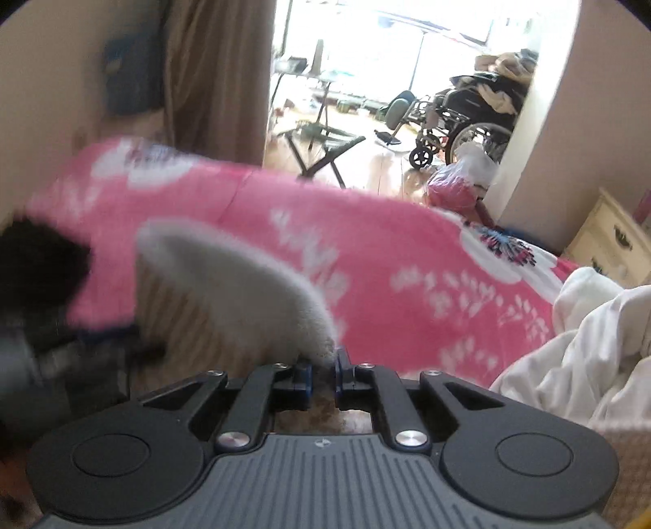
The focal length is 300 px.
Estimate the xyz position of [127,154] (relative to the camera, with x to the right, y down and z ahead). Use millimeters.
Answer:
(-318, -203, 375)

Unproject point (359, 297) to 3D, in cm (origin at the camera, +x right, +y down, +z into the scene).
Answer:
(2.9, 1.5, 26.4)

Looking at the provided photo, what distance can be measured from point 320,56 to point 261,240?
1510mm

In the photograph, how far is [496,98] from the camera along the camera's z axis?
3.698ft

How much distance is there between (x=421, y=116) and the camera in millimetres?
1578

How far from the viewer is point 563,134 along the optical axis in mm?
833

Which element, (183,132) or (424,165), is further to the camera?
(424,165)

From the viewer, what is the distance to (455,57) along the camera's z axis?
71.07 inches

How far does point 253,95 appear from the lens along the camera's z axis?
3.366 feet

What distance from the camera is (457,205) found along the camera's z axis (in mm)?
1316

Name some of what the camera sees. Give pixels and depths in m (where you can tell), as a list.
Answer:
- blanket [387,252]: 0.312 m
- wheelchair [468,118]: 1.314 m
- cream nightstand [614,240]

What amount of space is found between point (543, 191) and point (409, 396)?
1.368 metres

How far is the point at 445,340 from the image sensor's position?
0.245 m

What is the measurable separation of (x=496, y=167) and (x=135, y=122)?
1.647m

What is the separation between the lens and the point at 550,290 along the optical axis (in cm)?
32.0

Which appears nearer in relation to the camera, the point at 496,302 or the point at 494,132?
the point at 496,302

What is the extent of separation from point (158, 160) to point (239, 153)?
922 millimetres

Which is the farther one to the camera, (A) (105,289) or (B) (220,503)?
(A) (105,289)
